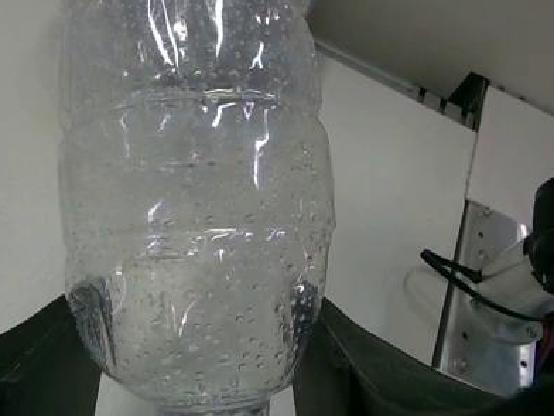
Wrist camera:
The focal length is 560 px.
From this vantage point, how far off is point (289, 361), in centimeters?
11 centimeters
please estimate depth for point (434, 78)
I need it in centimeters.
75 centimeters
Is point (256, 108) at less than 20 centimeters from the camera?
yep
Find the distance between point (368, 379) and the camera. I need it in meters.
0.08 meters
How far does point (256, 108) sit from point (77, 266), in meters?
0.05 meters
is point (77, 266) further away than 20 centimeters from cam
nope
